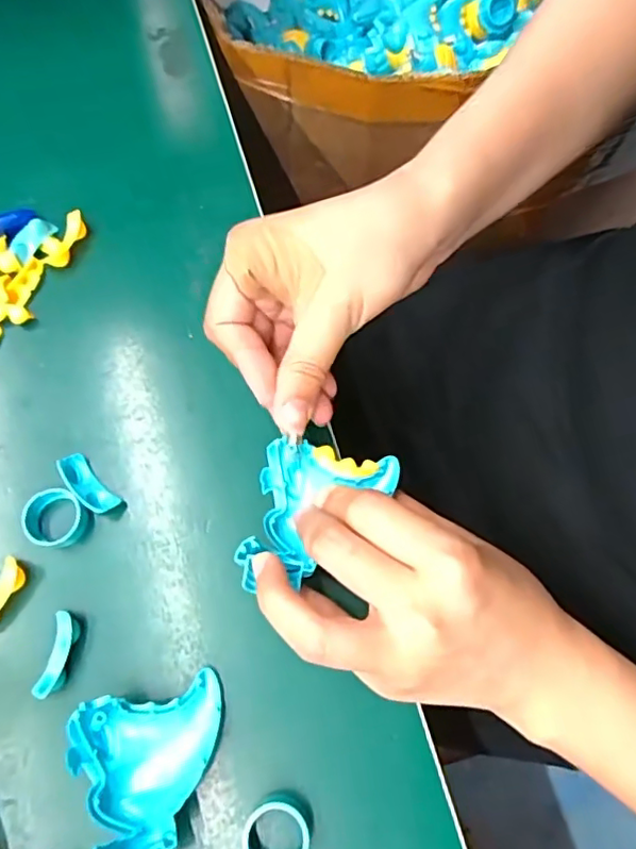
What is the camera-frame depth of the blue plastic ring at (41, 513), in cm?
27.5
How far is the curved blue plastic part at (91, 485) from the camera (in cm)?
28.2
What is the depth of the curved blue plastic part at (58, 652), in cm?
26.1
